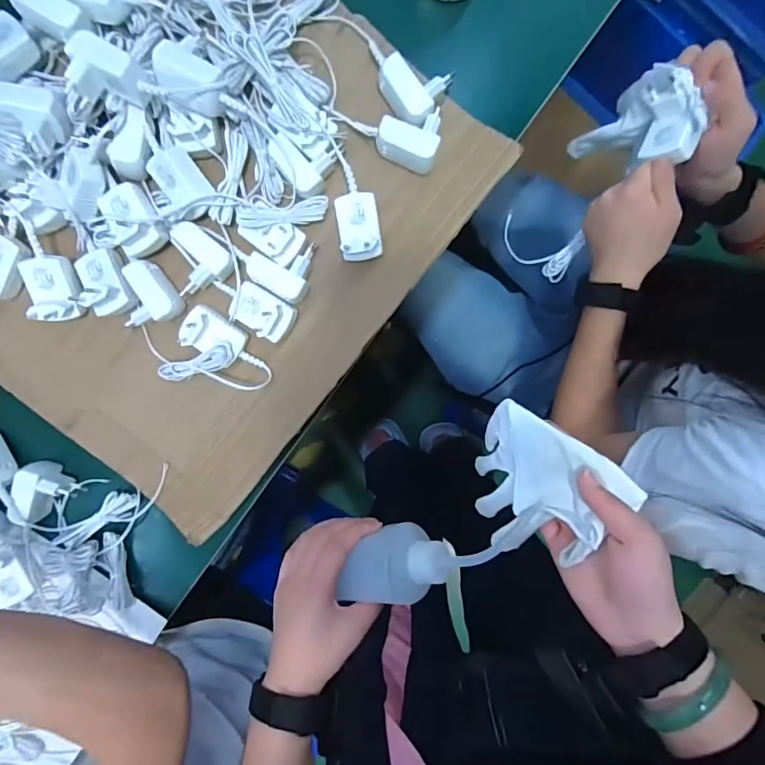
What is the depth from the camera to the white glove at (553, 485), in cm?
36.5
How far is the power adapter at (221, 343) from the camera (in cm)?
47.8
